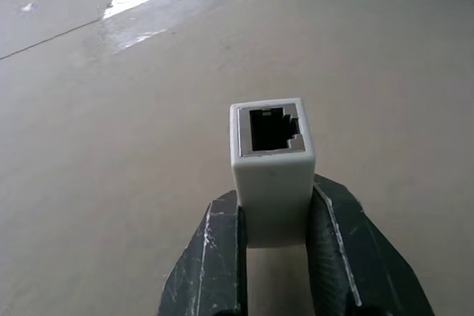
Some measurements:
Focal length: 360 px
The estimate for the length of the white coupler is 0.038 m.
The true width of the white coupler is 0.018 m.
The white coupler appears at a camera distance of 0.077 m.
